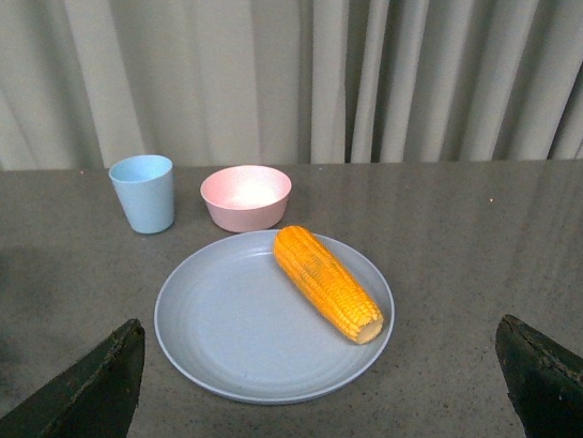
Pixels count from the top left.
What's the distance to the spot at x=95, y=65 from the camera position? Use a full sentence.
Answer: The spot at x=95, y=65 has a depth from the camera of 63.6 centimetres.
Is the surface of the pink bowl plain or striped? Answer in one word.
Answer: Plain
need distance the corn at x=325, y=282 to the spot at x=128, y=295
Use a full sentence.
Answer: A straight line from the corn at x=325, y=282 to the spot at x=128, y=295 would be 21.7 centimetres long.
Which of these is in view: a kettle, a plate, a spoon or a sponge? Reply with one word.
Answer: Plate
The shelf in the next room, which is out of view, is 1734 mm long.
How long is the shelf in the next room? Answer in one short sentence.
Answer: The shelf in the next room is 1734 mm long.
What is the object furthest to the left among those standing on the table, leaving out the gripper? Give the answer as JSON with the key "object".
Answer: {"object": "cup"}
